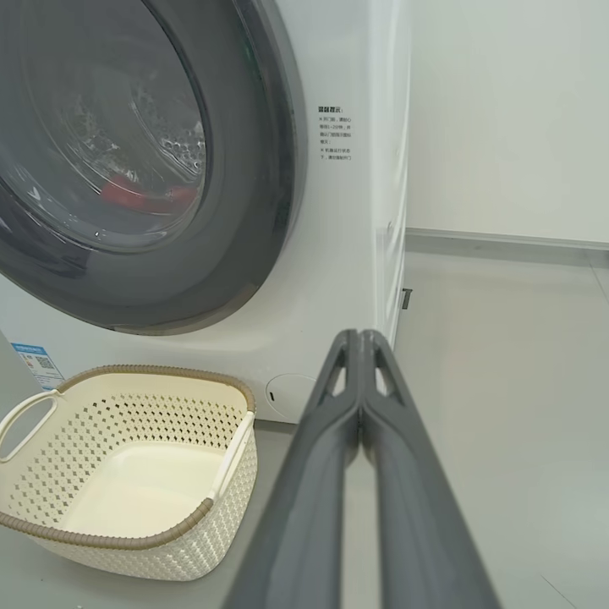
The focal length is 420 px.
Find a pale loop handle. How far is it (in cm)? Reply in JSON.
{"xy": [239, 441], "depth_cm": 43.7}
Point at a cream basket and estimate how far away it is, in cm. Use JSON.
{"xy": [123, 483], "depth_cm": 56.5}
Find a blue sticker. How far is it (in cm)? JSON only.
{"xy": [33, 353], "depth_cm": 62.3}
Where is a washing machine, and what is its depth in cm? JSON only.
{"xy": [150, 145], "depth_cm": 45.7}
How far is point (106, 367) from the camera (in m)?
0.555
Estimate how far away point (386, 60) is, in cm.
36.2
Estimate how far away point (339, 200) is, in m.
0.382
